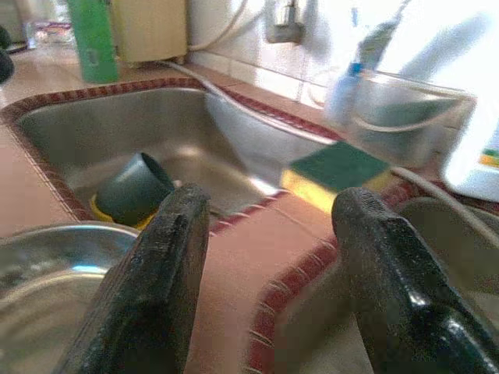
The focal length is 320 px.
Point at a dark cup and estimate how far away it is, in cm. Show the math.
Position in the image: (130, 196)
Endpoints: (111, 216), (160, 166)
Span in the image = √((160 − 111)² + (216 − 166)²) = 70 px
Actual span ≈ 9.4 cm
Distance from the camera = focal length × actual span ÷ span in the image = 320 × 9.4 ÷ 70 = 43.0 cm
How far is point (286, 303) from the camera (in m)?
0.206
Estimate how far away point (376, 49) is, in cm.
37.8
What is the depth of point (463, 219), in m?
0.316
